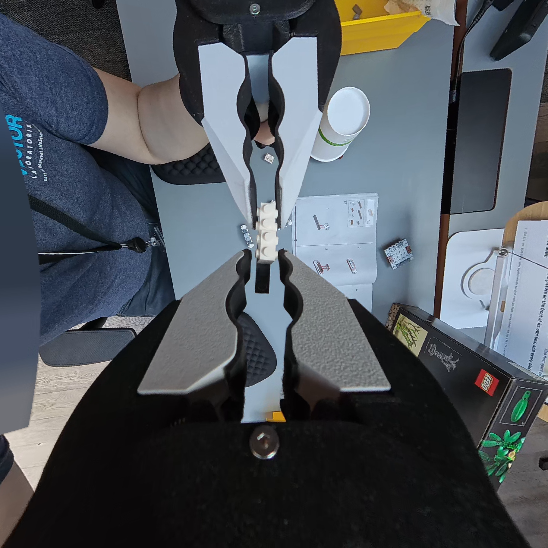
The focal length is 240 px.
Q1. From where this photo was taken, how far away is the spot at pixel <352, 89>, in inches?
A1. Somewhere near 13.4 inches.

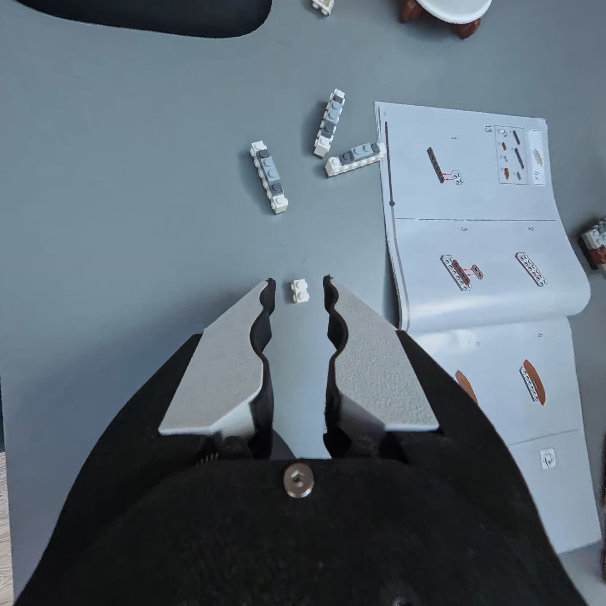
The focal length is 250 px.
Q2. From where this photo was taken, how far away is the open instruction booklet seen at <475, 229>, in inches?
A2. Somewhere near 8.7 inches.

